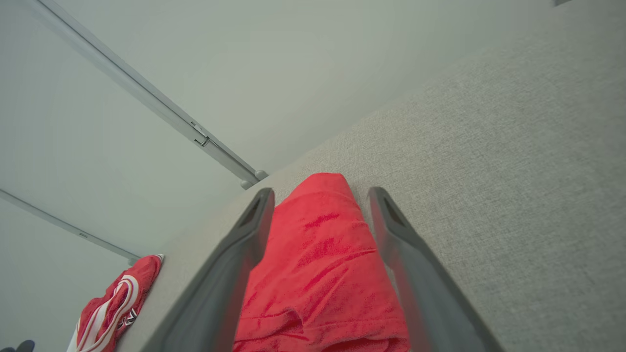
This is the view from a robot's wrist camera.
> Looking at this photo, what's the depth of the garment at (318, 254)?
180 millimeters, roughly.
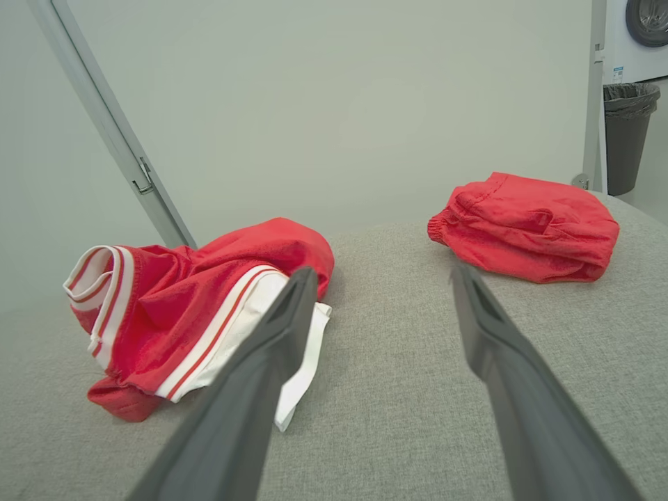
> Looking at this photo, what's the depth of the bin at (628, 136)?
893 millimeters, roughly.
